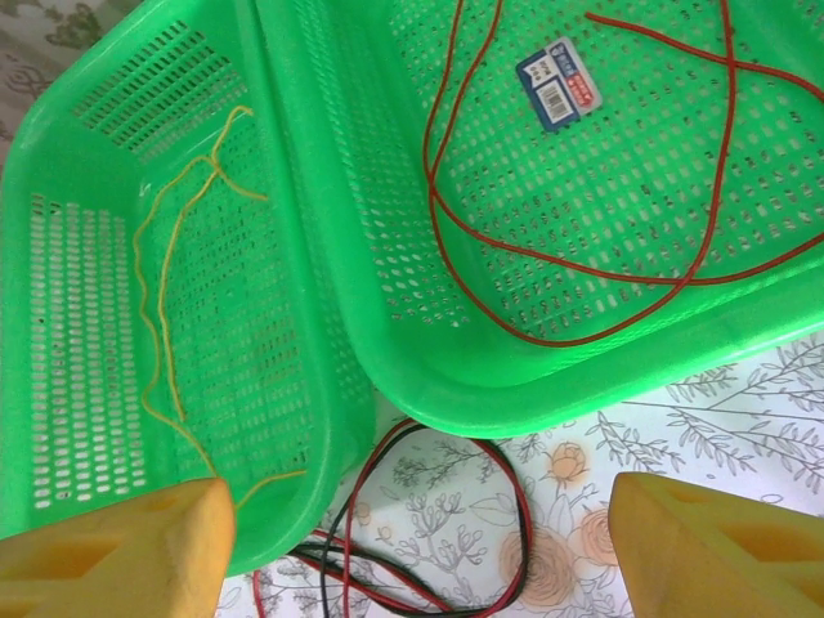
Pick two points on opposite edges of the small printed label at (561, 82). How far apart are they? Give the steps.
Physical span ≈ 3.4 cm
Endpoints: (531, 99), (585, 70)
Apparent span = √((585 − 531)² + (99 − 70)²) = 61 px
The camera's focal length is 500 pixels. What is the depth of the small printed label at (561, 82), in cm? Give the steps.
Depth = focal length × physical span / apparent span = 500 × 3.4 / 61 = 27.9 cm
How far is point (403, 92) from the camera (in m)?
0.34
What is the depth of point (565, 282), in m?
0.28
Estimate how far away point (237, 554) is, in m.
0.23
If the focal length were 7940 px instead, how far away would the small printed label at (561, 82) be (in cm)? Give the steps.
Depth = focal length × physical span / apparent span = 7940 × 3.4 / 61 = 442.6 cm
